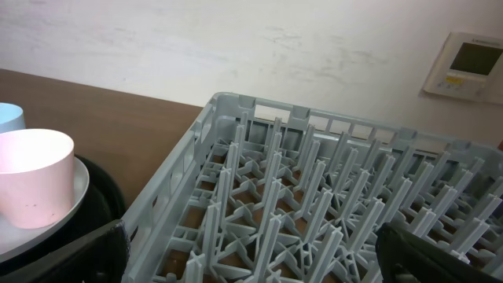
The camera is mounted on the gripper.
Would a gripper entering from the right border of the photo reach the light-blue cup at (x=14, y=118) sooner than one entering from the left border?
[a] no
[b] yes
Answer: [a]
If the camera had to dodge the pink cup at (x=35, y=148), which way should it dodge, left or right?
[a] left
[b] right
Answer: [b]
